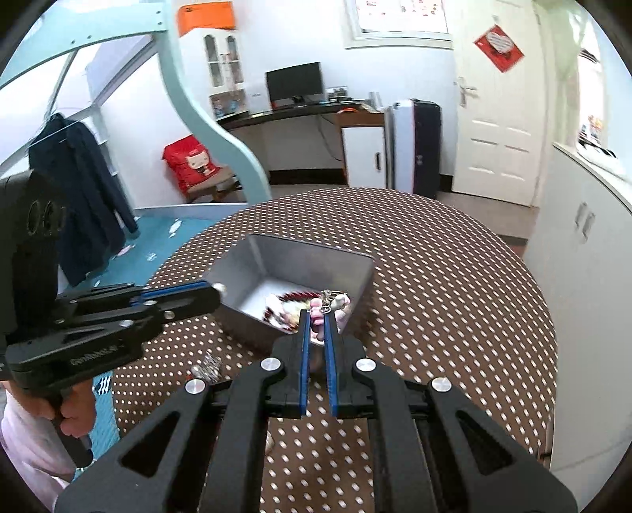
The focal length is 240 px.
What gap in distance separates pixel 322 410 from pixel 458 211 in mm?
367

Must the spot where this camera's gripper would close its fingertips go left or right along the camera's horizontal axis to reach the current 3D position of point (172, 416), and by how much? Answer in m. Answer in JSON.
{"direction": "left", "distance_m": 0.044}

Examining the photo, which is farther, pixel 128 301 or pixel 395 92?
pixel 395 92

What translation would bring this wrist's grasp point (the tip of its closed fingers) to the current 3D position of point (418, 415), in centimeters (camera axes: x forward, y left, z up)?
(-6.7, -3.3, -1.6)

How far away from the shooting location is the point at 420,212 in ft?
1.230

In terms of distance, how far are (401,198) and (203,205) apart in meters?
0.913

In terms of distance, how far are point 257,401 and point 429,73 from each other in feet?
7.162

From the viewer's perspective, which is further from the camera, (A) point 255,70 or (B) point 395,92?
(A) point 255,70

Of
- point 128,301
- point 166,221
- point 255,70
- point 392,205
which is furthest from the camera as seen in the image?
point 255,70

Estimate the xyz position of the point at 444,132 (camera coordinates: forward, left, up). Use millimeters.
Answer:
(1626, -1070, 1038)

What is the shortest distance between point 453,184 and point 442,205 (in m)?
1.814

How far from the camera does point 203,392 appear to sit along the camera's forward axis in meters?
0.062

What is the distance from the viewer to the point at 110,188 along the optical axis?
0.918 metres

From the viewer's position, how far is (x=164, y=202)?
1.588m

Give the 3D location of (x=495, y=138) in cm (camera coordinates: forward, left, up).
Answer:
(138.6, -144.6, 95.8)

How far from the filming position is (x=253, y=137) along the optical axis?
2.237 metres

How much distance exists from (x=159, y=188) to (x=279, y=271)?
5.749 ft

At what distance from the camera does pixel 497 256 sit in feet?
0.872

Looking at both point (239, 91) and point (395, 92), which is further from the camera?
point (239, 91)

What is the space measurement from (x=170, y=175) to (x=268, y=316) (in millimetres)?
1846

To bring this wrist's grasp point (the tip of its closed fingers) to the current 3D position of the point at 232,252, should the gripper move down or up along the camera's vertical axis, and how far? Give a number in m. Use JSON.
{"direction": "up", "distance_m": 0.042}

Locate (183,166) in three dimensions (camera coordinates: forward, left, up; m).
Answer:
(1.531, 0.978, 0.676)

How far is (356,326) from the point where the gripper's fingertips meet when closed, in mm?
70

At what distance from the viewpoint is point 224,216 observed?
1006 mm

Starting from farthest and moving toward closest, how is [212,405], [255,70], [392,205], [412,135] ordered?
[255,70] > [412,135] > [392,205] > [212,405]

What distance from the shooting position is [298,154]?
2279 millimetres

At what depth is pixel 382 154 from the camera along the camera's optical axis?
4.692 feet
